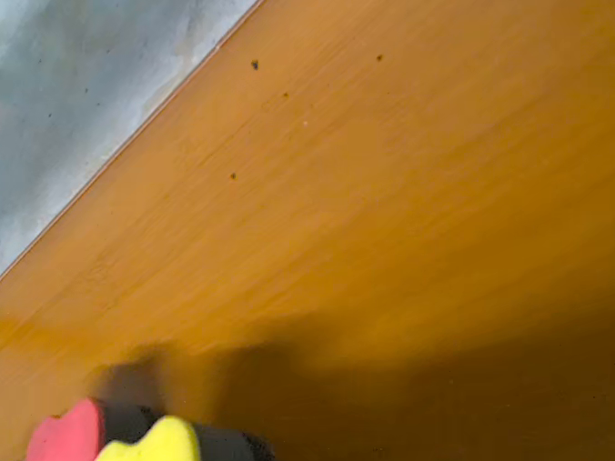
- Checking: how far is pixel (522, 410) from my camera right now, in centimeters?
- 10.0 cm
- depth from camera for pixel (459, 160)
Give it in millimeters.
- 119 mm
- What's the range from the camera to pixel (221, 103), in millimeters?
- 169 mm
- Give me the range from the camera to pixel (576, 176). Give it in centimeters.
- 10.6 cm
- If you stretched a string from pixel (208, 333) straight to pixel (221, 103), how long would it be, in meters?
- 0.060 m
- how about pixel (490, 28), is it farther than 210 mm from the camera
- no
